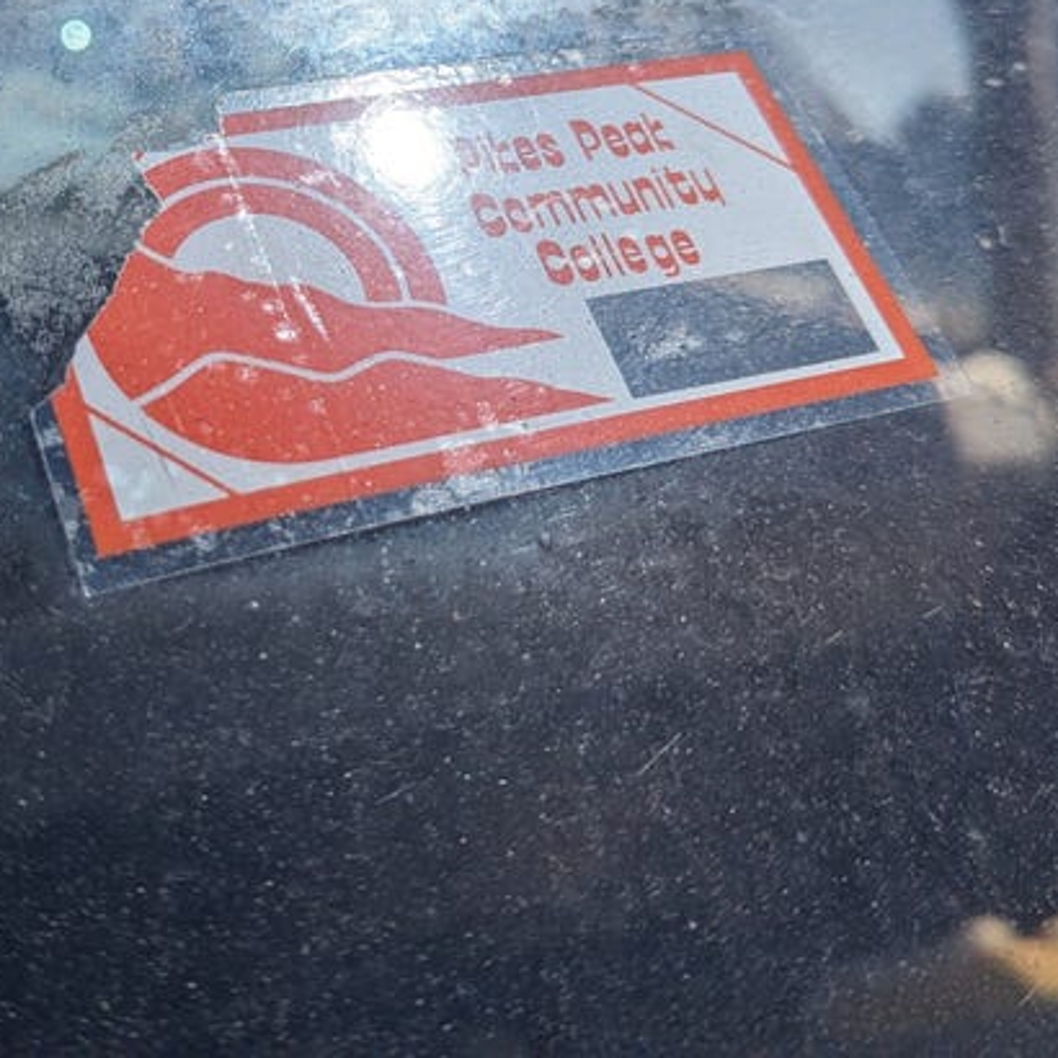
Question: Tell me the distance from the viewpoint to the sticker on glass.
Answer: around 26.9 cm

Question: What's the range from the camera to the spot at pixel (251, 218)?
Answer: around 27.0 cm

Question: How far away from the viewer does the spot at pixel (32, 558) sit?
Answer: around 24.5 cm

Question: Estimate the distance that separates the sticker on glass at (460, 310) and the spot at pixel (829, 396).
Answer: around 4.7 cm

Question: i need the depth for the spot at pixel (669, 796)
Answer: around 24.4 cm

